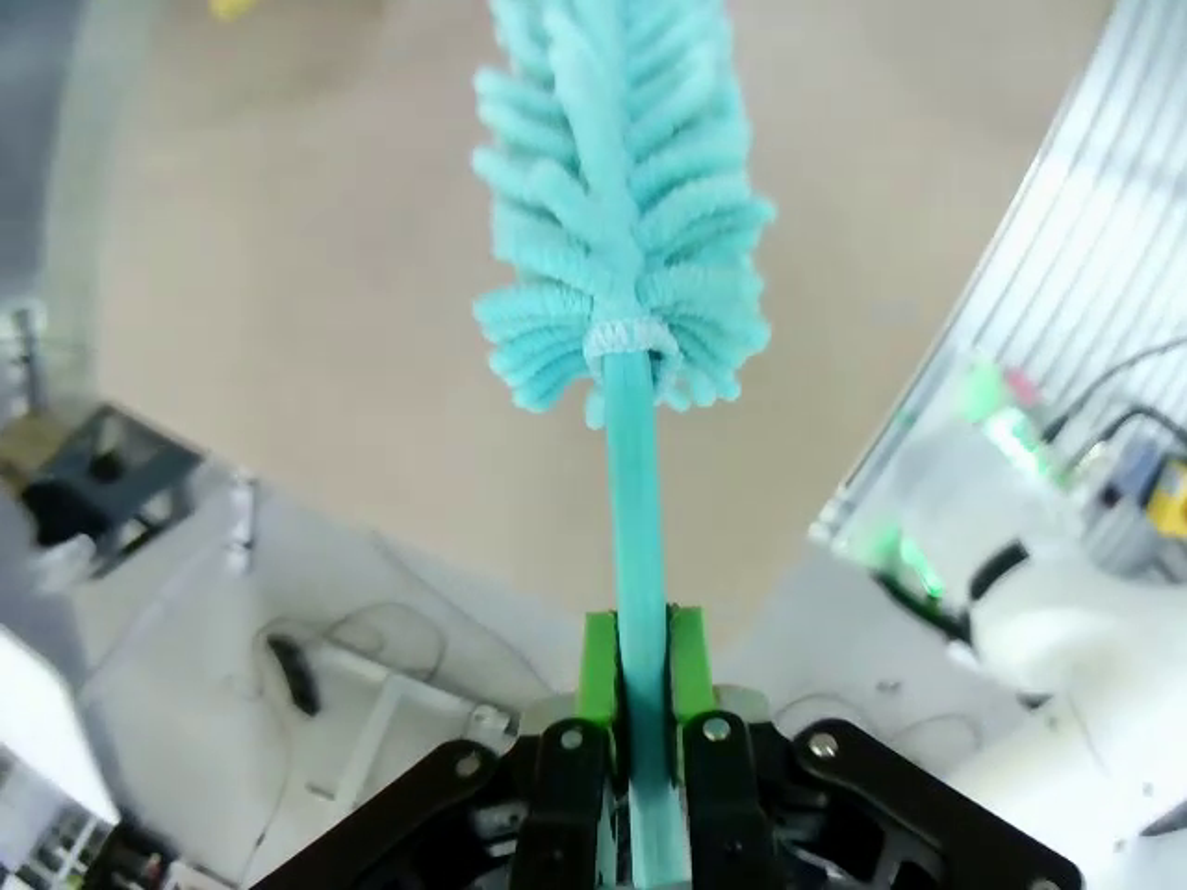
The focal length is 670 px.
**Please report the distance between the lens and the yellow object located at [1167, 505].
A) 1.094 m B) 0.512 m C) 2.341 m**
B) 0.512 m

